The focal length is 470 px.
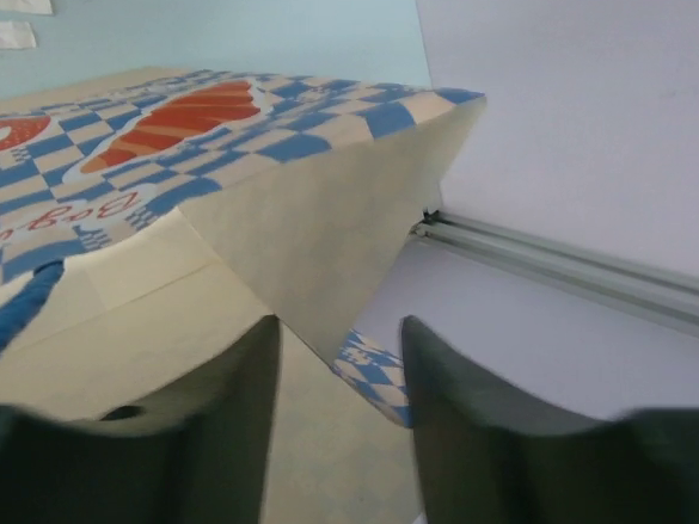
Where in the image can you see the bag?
(313,222)

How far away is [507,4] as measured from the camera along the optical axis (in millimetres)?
359

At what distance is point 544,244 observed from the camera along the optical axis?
0.453m

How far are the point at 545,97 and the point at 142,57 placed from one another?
301 mm

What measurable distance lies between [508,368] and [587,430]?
352 millimetres

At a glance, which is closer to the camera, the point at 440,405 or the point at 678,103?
the point at 440,405

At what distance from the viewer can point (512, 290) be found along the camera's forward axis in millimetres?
443

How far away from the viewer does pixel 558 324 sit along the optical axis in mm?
393

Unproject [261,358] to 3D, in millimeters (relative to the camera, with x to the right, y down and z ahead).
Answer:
(-22, 24, 115)

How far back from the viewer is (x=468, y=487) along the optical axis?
6.9cm

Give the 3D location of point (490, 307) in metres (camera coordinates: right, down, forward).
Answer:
(0.130, 0.042, 0.432)

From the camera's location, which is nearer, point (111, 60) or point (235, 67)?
point (111, 60)

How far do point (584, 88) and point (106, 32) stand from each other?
0.332 meters

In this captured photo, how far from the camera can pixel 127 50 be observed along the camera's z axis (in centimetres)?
30.1

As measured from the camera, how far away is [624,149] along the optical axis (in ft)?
1.148

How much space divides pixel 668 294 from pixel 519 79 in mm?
207

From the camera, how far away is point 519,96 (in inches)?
15.49

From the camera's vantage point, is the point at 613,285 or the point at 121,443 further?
the point at 613,285
